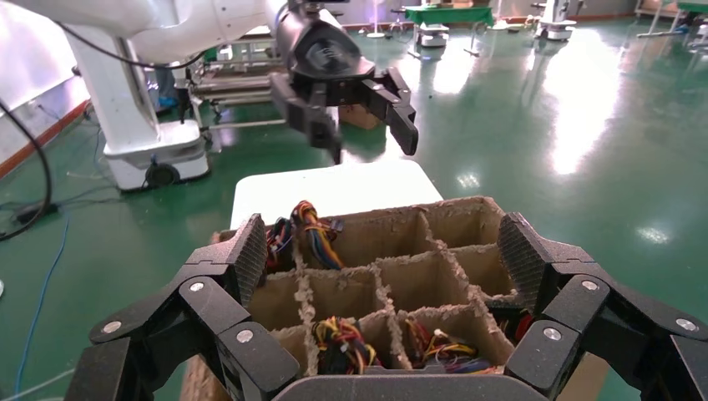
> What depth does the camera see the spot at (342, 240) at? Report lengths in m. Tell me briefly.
The spot at (342, 240) lies at roughly 0.5 m from the camera.
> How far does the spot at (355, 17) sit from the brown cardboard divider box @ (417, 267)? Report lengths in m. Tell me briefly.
The brown cardboard divider box @ (417, 267) and the spot at (355, 17) are 7.7 m apart.
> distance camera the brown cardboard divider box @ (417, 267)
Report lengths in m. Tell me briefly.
The distance from the camera to the brown cardboard divider box @ (417, 267) is 0.5 m.
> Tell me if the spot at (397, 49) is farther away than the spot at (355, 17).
No.
